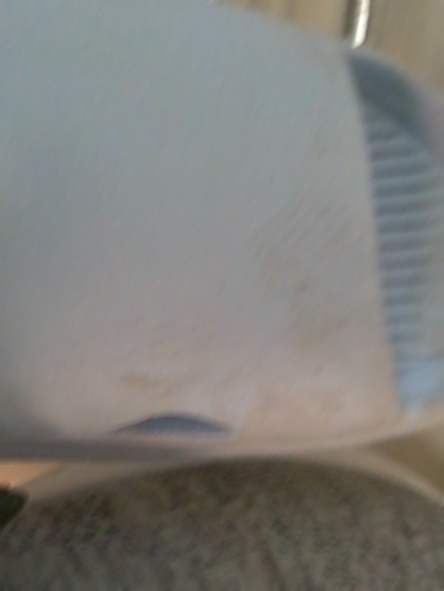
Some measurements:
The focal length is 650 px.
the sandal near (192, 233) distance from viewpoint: 9 centimetres.
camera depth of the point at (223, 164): 10 centimetres.
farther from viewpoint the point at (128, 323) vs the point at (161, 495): The point at (161, 495).
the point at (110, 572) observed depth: 13 centimetres.
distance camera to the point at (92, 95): 9 centimetres.
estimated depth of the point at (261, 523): 15 centimetres.
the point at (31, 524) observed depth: 14 centimetres.
